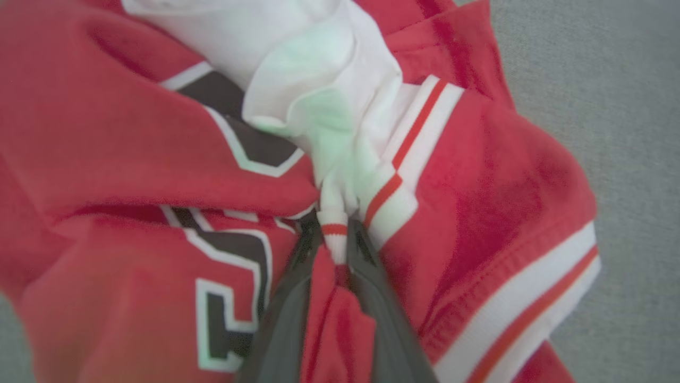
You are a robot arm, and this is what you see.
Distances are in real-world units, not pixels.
From the point at (613, 143) to the point at (542, 115) it is 4.4 centimetres.
The z-distance from the camera to the point at (544, 29) is 13.9 centimetres.
Along the camera's viewing axis, the point at (608, 92) is 13.5 centimetres out.
Along the camera's viewing axis, the point at (568, 106) is 13.0 centimetres out.
In this image, the depth of the point at (542, 115) is roughly 12.8 centimetres.
Measured from the camera, the point at (619, 355) is 11.3 centimetres away.
